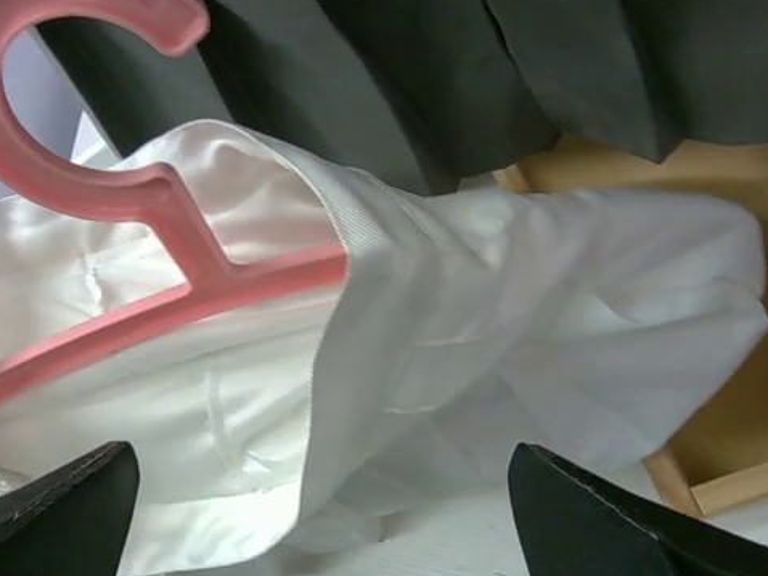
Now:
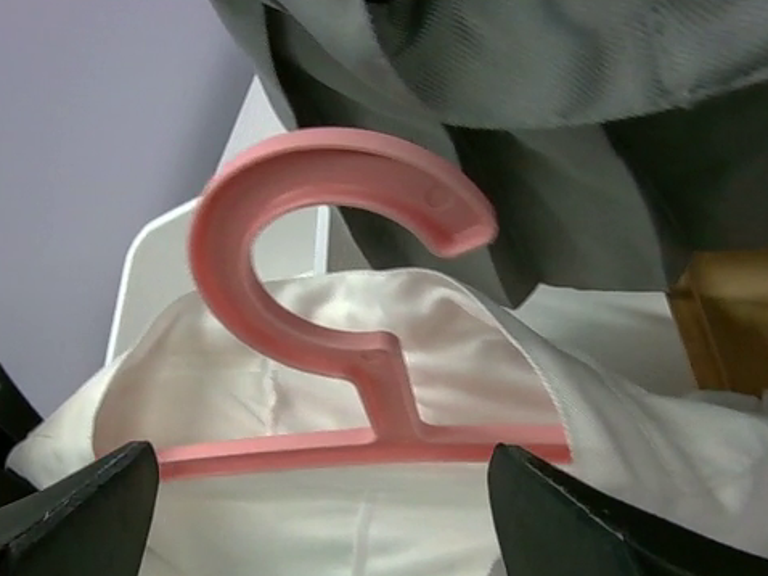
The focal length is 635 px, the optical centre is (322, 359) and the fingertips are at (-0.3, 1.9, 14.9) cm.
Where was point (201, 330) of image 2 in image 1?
[12, 243]
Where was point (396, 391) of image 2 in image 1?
[195, 232]
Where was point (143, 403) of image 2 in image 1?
out of view
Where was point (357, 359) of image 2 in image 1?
[145, 200]
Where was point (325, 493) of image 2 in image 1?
[169, 370]
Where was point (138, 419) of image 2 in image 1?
out of view
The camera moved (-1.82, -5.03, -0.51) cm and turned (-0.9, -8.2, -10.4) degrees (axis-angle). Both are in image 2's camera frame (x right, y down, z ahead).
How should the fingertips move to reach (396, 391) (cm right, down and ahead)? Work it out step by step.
Match in image 1: (195, 232)
Lens distortion: small
Without the rotation = (195, 232) rotated by (0.9, 8.2, 10.4) degrees = (312, 211)
Shift in y = 211 - 391 = -180 px
Pixels from centre = 211 - 359 = -148 px
Depth = (focal length × move down - pixels from centre × move ahead) / shift = (635 × (-5.03) - (-148) × (-0.51)) / (-180) = (-3194.05 - 75.48) / (-180) = -3269.53 / (-180) = 18.2 cm
Right of the camera = (x - centre x) × depth / focal length = (396 - 322) × 18.2 / 635 = 2.1 cm
Down from the camera = (y - centre y) × depth / focal length = (391 - 359) × 18.2 / 635 = 0.9 cm
From the fingertips = (right, down, depth) - fingertips = (2.1, 0.9, 18.2) - (-0.3, 1.9, 14.9) = (2.4, -1.0, 3.3) cm
Would the fingertips close on that exact spot? no
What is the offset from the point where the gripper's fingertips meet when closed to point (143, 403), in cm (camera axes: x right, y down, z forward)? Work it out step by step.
Match in image 1: out of view, so can't triangulate
Depth ≈ 25.2 cm
Right of the camera = (x - centre x) × depth / focal length = (143 - 322) × 25.2 / 635 = -7.1 cm
Down from the camera = (y - centre y) × depth / focal length = (403 - 359) × 25.2 / 635 = 1.7 cm
From the fingertips = (right, down, depth) - fingertips = (-7.1, 1.7, 25.2) - (-0.3, 1.9, 14.9) = (-6.8, -0.2, 10.3) cm
Would the fingertips close on that exact spot? no
